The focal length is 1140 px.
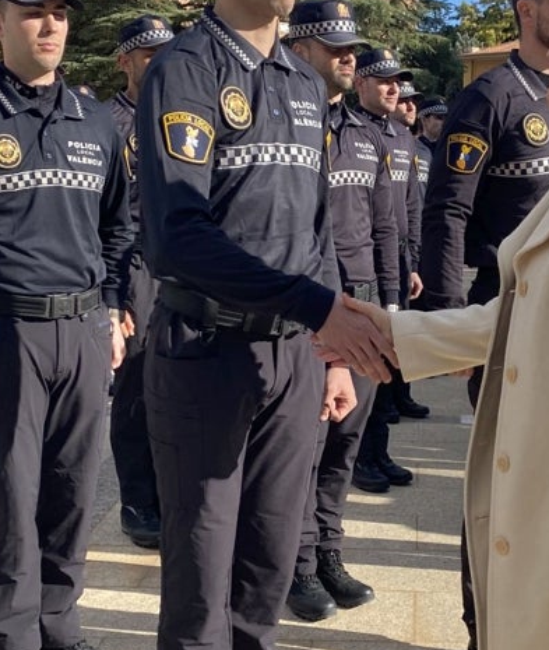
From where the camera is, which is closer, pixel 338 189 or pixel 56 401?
pixel 56 401

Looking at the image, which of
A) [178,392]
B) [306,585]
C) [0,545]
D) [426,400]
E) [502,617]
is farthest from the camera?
[426,400]

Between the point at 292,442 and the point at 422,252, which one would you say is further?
the point at 422,252

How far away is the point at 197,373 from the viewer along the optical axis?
9.26 feet

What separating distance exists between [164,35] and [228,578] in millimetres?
4515

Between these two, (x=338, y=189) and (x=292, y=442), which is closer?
(x=292, y=442)

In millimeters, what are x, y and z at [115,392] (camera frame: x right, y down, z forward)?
(-840, 355, 5993)

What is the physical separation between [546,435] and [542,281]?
0.28 metres

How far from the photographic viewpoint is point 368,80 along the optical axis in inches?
269

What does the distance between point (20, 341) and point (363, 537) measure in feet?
7.81

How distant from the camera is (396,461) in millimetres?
6907

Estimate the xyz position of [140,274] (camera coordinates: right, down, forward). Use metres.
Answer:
(-0.67, -0.25, 5.75)

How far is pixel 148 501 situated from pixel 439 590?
5.34ft

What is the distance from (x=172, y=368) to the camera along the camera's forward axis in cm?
285

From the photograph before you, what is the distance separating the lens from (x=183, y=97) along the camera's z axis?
2.78 metres

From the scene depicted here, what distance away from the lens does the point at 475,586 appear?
7.58ft

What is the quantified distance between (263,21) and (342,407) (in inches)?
43.0

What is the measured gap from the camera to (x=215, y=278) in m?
2.65

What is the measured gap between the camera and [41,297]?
12.3ft

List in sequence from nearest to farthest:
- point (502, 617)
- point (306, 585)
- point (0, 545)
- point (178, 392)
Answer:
point (502, 617)
point (178, 392)
point (0, 545)
point (306, 585)

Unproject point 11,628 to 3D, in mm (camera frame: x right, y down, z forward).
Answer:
(-875, 1010, 3745)

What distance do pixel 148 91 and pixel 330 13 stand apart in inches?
117

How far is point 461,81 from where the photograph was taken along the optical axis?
45.0 meters
